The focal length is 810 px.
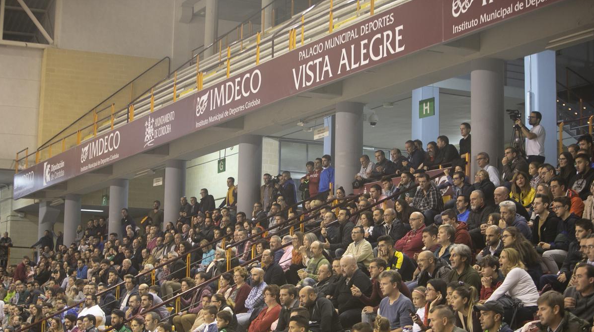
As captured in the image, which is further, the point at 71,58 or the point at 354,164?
the point at 71,58

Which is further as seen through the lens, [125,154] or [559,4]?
[125,154]

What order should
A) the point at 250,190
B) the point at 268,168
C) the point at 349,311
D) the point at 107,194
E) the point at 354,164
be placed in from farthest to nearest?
the point at 107,194, the point at 268,168, the point at 250,190, the point at 354,164, the point at 349,311

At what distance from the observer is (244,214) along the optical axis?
1610 centimetres

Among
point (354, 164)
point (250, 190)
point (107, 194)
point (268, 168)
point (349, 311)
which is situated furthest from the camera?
point (107, 194)

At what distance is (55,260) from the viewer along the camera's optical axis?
2253 centimetres

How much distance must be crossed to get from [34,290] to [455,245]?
14.6 m

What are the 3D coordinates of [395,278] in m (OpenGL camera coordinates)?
(0.99, -1.13, -8.13)

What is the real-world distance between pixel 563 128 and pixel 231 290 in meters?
10.5

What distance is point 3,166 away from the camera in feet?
90.9

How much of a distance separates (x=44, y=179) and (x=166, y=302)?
1489cm

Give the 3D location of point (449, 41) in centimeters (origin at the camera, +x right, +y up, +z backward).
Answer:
(215, 174, -1136)

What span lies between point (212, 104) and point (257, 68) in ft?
6.24

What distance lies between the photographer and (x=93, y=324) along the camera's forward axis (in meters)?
12.9

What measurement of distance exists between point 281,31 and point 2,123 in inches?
588

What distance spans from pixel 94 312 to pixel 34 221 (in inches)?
720

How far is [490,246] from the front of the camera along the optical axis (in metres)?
8.35

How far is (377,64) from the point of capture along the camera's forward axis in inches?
485

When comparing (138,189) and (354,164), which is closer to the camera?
(354,164)

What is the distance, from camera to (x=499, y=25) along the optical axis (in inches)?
446

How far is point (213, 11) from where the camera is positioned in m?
27.1

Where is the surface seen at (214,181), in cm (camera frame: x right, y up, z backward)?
(-271, -51, -2655)

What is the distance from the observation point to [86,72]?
1140 inches
